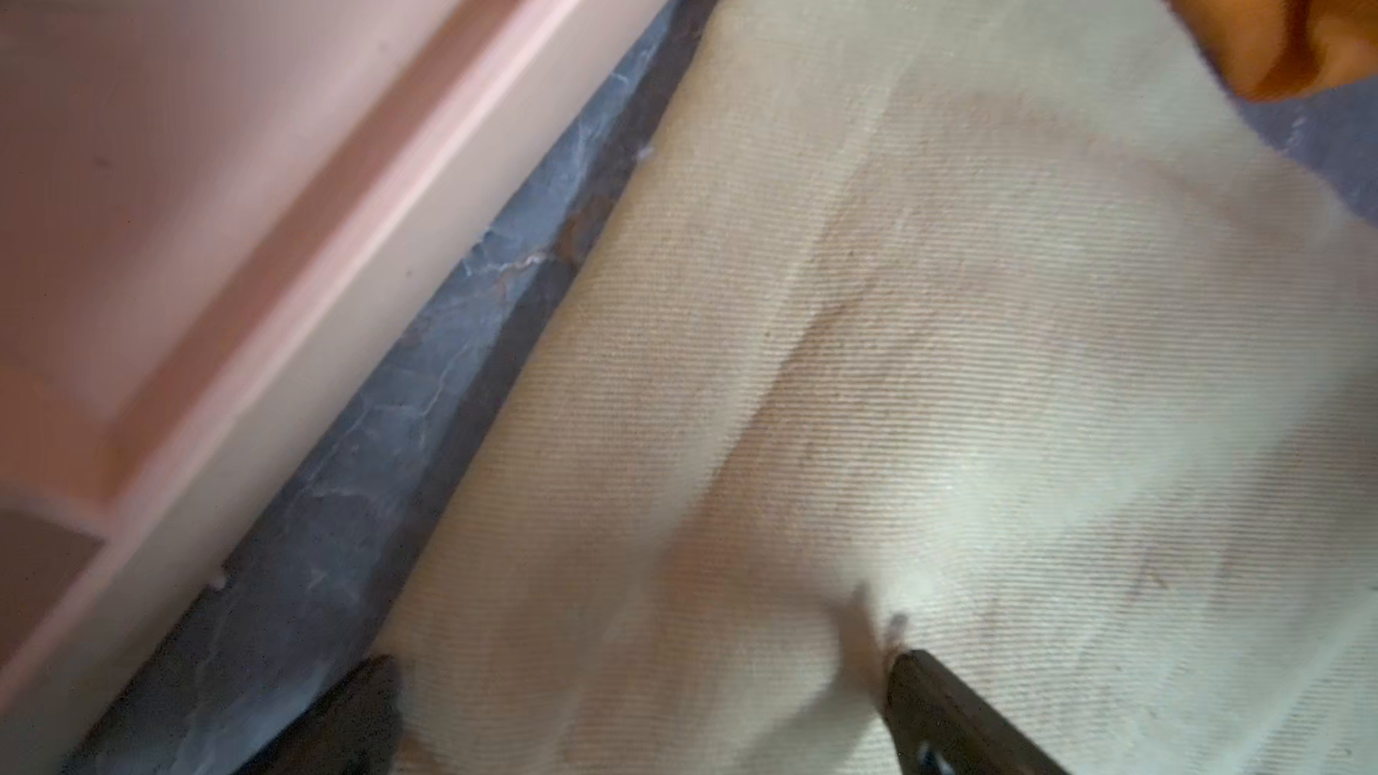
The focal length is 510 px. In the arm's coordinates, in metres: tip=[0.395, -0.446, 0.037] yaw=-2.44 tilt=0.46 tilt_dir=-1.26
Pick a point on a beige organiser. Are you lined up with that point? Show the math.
Beige organiser: pixel (197, 198)
Spot straight below the gripper: (644, 670)
Offset right in the picture ~ -0.071 m
Offset up in the picture ~ 0.080 m
Picture right, in the arm's axes = (cos(yaw), sin(yaw)) = (cos(-2.44), sin(-2.44)) = (-0.764, -0.645)
Picture up, in the arm's axes = (-sin(yaw), cos(yaw)) = (0.645, -0.764)
Move = offset right * picture right + offset up * picture up = -0.071 * (-0.764, -0.645) + 0.080 * (0.645, -0.764) = (0.106, -0.015) m
Goal = tip + move = (0.395, -0.446) + (0.106, -0.015) = (0.501, -0.461) m
Length of the move = sqrt(0.106**2 + (-0.015)**2) = 0.107 m
Lined up (within 0.02 m)? 0.107 >= 0.02, so no
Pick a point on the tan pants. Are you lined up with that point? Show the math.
Tan pants: pixel (906, 348)
Spot straight below the gripper: (644, 670)
Offset right in the picture ~ 0.051 m
Offset up in the picture ~ 0.058 m
Picture right, in the arm's axes = (cos(yaw), sin(yaw)) = (cos(-2.44), sin(-2.44)) = (-0.764, -0.645)
Picture up, in the arm's axes = (-sin(yaw), cos(yaw)) = (0.645, -0.764)
Move = offset right * picture right + offset up * picture up = 0.051 * (-0.764, -0.645) + 0.058 * (0.645, -0.764) = (-0.002, -0.077) m
Goal = tip + move = (0.395, -0.446) + (-0.002, -0.077) = (0.393, -0.523) m
Length of the move = sqrt((-0.002)**2 + (-0.077)**2) = 0.077 m
Lined up (within 0.02 m)? 0.077 >= 0.02, so no
